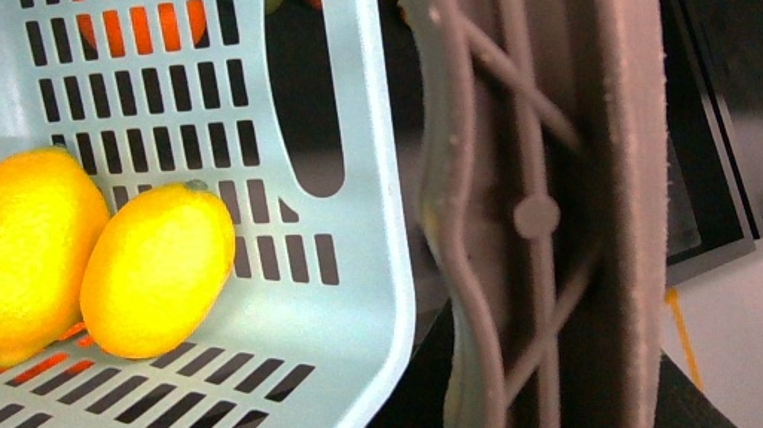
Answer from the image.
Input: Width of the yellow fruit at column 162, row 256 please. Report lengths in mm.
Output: I'd estimate 53 mm.
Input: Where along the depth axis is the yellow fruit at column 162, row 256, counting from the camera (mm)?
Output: 247 mm from the camera.
